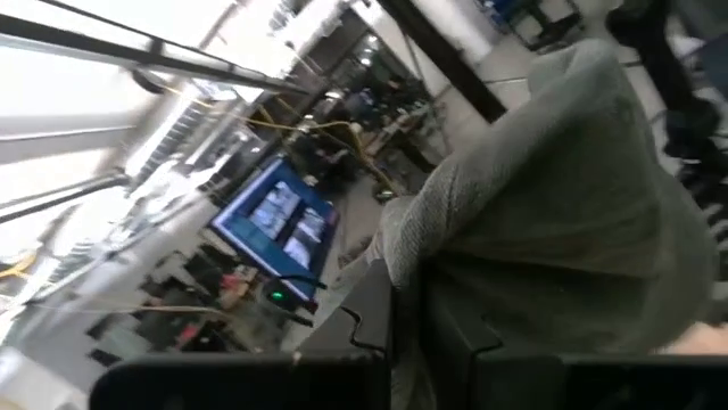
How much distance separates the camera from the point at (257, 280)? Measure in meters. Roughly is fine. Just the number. 5.6
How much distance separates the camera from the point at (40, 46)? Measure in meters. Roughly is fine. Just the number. 1.3
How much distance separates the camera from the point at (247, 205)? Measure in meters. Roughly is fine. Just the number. 1.3
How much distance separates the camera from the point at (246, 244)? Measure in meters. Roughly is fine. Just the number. 1.2
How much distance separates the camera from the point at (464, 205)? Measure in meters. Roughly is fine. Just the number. 0.1
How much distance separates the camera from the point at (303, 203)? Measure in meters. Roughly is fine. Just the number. 1.6
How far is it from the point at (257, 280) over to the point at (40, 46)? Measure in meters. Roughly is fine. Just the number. 4.7
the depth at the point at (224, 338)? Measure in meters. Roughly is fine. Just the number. 4.6
